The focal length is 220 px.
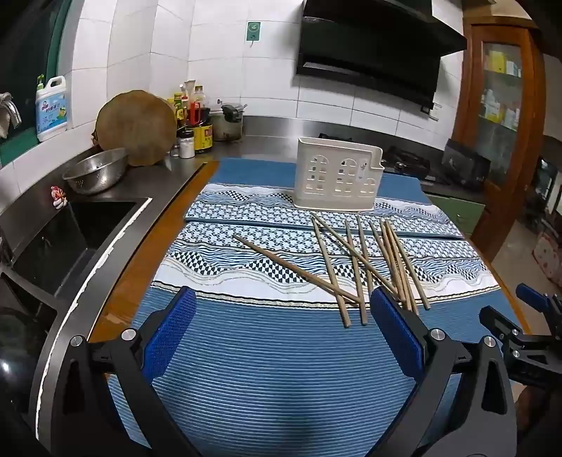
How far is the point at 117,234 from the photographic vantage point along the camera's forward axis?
361mm

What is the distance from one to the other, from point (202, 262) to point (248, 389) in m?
0.201

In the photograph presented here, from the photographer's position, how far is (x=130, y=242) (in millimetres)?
348

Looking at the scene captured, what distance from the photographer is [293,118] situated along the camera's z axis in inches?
44.33

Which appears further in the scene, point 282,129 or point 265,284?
point 282,129

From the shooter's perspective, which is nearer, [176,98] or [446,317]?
[446,317]

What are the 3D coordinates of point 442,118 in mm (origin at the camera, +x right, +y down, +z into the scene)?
(1128, -773, 1086)

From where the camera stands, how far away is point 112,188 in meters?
0.531

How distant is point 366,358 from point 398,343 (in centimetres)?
17.8

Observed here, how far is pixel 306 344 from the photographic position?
223 mm

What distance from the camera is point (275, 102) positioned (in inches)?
42.65

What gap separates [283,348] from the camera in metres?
0.217

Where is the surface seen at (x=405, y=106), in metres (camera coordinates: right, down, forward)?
(0.784, -0.777, 1.071)

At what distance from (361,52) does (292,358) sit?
4.351ft

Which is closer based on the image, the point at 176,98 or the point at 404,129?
the point at 176,98

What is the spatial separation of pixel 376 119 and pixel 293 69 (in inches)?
23.16

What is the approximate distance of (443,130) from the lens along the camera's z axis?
113.6 cm
